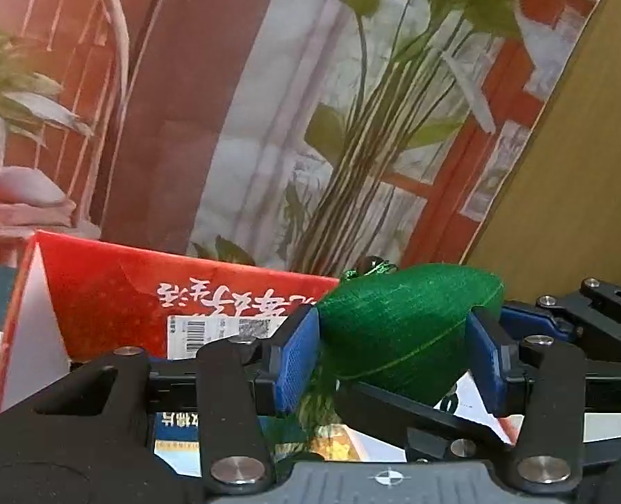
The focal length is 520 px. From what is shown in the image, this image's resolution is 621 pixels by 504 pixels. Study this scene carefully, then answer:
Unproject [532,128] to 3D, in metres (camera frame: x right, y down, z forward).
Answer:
(0.282, -0.157, 0.606)

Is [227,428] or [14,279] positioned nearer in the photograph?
[227,428]

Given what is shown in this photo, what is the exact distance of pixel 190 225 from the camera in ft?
1.898

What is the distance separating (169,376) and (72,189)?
48.4 centimetres

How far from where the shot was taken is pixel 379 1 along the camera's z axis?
468 millimetres

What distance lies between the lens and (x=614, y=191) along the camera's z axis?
0.592m

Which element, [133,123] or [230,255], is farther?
[230,255]

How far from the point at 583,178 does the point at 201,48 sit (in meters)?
0.491

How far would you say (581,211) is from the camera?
2.028 ft

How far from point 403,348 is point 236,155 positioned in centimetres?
43.2

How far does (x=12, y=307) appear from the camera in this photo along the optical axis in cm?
24.0

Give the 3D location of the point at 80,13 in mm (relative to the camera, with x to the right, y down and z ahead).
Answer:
(-220, -207, 405)

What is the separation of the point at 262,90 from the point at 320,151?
0.099 m

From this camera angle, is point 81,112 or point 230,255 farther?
point 230,255

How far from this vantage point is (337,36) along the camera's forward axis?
483 millimetres

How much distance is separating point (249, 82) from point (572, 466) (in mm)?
487

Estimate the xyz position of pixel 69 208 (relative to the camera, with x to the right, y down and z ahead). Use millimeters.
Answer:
(-267, -40, 526)

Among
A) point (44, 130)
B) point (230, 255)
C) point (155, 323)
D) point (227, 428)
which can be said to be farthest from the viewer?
point (230, 255)

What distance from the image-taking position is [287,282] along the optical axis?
35.0cm

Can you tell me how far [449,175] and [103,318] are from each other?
1.472ft

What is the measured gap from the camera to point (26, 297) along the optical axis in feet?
0.860

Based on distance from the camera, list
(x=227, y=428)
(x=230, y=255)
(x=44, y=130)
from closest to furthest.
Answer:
(x=227, y=428) → (x=44, y=130) → (x=230, y=255)

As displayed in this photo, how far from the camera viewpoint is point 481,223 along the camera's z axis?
0.683 metres
